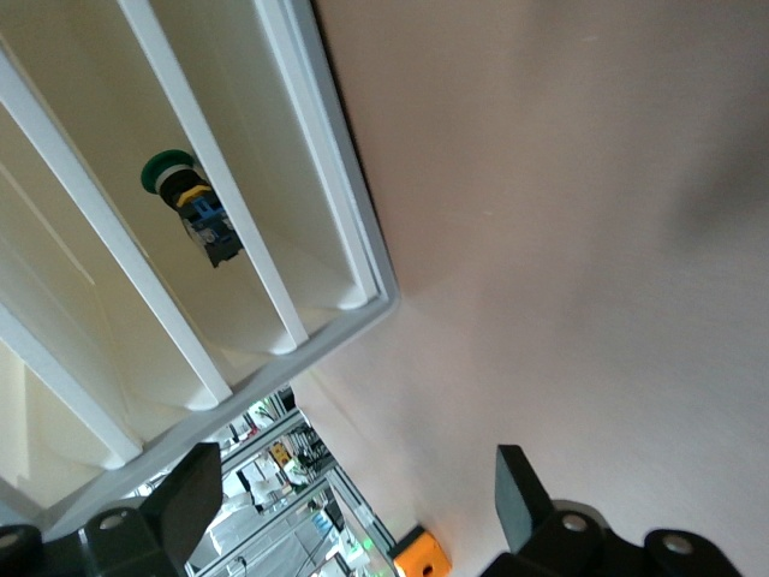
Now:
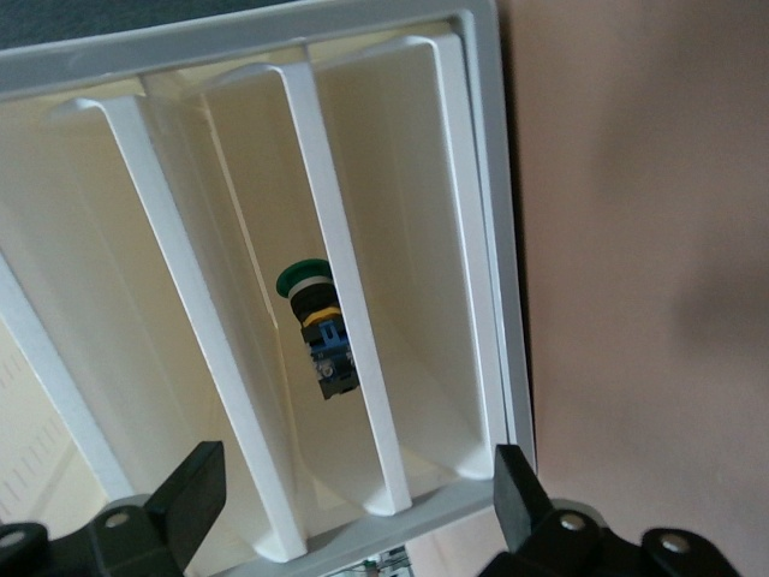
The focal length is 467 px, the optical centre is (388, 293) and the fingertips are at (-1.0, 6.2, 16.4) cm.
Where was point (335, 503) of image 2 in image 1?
[245, 359]
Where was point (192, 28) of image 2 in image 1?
out of view
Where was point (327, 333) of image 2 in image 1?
[201, 207]
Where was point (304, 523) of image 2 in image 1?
[225, 377]
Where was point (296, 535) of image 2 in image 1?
[222, 383]
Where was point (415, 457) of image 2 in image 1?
[303, 308]
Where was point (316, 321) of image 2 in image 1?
[188, 200]
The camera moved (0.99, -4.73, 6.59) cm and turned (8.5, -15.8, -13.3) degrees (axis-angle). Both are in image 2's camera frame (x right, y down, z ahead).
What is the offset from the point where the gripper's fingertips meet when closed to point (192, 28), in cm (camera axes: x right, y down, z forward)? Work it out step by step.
Same point in image 1: out of view, so can't triangulate
Estimated depth ≈ 16.4 cm
Right of the camera = (x - centre x) · depth / focal length = (192 - 388) · 16.4 / 467 = -6.9 cm
Down from the camera = (y - centre y) · depth / focal length = (28 - 293) · 16.4 / 467 = -9.3 cm
Offset = (right, down, depth) - fingertips = (-6.9, -9.3, 16.4) - (-1.0, 6.2, 16.4) = (-5.9, -15.5, 0.0) cm
Between the fingers? no
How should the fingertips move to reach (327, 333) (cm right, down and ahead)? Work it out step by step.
Same point in image 1: (201, 207)
Lens distortion: small
Corrected for the turn = (201, 207) rotated by (-8.5, 15.8, 13.3) degrees = (355, 257)
Parallax in y = 257 - 333 = -76 px
Pixels from centre = 257 - 293 = -36 px
Depth = (focal length · move down - pixels from centre · move ahead) / parallax = (467 · (-4.73) - (-36) · 6.59) / (-76) = (-2208.91 - (-237.24)) / (-76) = -1971.67 / (-76) = 25.9 cm
Right of the camera = (x - centre x) · depth / focal length = (327 - 388) · 25.9 / 467 = -3.4 cm
Down from the camera = (y - centre y) · depth / focal length = (333 - 293) · 25.9 / 467 = 2.2 cm
Offset = (right, down, depth) - fingertips = (-3.4, 2.2, 25.9) - (-1.0, 6.2, 16.4) = (-2.4, -4.0, 9.5) cm
Between the fingers? no
